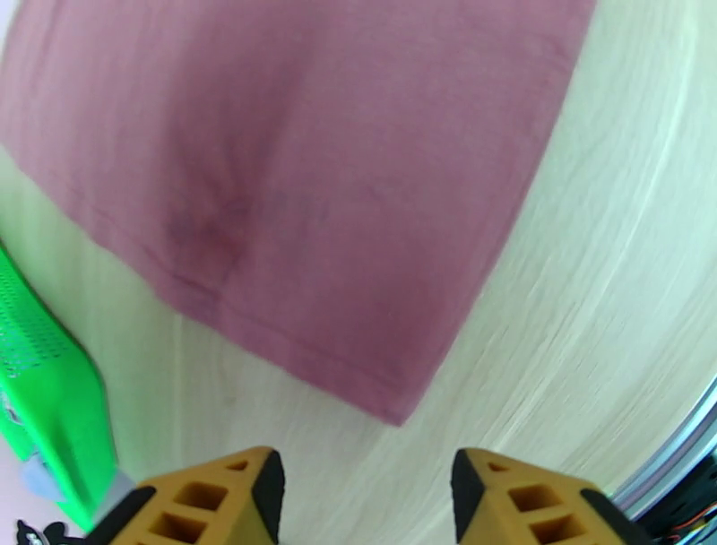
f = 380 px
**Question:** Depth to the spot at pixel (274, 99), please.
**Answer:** I'd say 13.5 centimetres.

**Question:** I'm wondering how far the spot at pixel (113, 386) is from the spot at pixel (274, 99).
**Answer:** Around 25.7 centimetres.

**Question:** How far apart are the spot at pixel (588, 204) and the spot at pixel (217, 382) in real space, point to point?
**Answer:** Approximately 20.4 centimetres.

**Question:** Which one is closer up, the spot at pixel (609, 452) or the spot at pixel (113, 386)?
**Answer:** Looks like the spot at pixel (609, 452).

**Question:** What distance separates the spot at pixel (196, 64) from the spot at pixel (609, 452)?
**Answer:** Around 28.0 centimetres, point to point.

